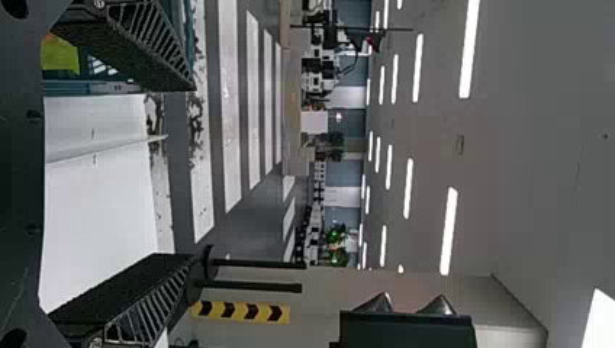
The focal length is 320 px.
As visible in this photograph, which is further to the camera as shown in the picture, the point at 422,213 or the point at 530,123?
the point at 422,213

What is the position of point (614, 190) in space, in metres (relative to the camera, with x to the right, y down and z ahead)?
(1.748, 0.104, 1.781)

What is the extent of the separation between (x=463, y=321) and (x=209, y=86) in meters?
2.536

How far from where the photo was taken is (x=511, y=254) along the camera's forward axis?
9.034 ft

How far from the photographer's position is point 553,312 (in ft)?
7.263

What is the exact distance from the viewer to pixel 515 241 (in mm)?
2697

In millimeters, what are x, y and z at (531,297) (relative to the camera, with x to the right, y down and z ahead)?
(1764, 991, 2454)

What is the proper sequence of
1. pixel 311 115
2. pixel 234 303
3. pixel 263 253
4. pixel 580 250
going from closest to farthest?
pixel 580 250
pixel 234 303
pixel 263 253
pixel 311 115

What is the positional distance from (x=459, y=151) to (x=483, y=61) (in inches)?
43.42

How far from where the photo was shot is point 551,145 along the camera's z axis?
2.290 metres

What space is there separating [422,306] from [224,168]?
2202 mm

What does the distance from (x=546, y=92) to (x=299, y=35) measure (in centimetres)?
492.8

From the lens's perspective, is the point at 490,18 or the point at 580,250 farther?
the point at 490,18

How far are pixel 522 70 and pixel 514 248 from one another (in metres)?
1.548

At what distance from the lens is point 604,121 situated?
1.863 meters

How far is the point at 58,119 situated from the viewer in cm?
41.6

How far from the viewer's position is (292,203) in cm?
850.3

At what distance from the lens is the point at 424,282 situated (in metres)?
2.956

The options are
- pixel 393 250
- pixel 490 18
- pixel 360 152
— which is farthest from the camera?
pixel 360 152

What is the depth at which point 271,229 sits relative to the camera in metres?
5.750

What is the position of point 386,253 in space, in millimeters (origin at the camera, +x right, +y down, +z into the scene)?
(2074, 2122, 8269)

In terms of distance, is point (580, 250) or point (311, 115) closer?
point (580, 250)

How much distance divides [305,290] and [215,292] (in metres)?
0.777
